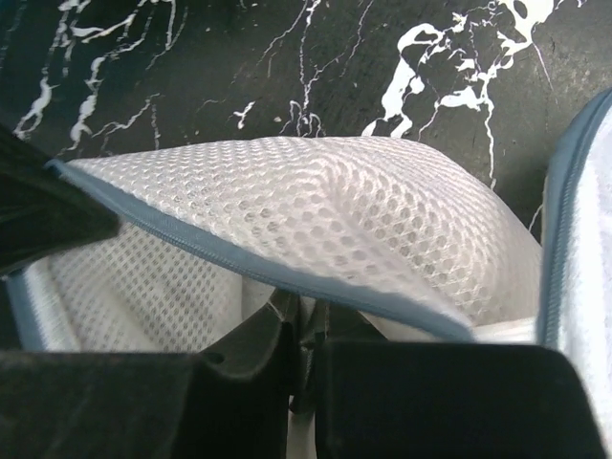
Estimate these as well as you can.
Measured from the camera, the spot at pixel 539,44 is 18.8 centimeters away.
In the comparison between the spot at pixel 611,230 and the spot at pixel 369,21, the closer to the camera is the spot at pixel 611,230.
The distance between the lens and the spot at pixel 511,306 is 14.6 centimeters.
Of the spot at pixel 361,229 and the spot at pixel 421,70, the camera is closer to the spot at pixel 361,229.
